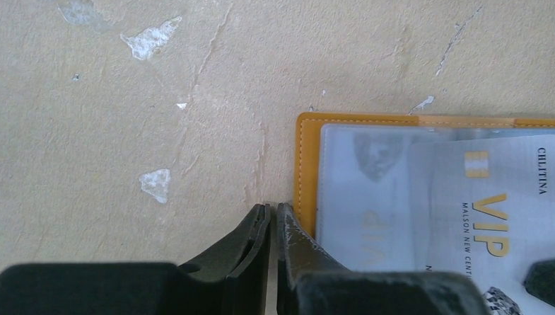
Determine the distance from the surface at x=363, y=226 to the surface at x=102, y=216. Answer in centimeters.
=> The Euclidean distance from the surface at x=363, y=226 to the surface at x=102, y=216 measures 13.2 cm.
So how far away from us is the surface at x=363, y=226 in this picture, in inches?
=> Along the camera's viewing axis, the surface at x=363, y=226 is 5.6 in out.
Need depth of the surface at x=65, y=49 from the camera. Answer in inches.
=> The surface at x=65, y=49 is at a depth of 6.0 in.
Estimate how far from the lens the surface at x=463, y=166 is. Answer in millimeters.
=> From the viewpoint of this photo, the surface at x=463, y=166 is 132 mm away.
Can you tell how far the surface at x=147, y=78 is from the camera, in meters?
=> The surface at x=147, y=78 appears at a camera distance of 0.151 m.
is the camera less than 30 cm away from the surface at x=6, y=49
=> Yes.
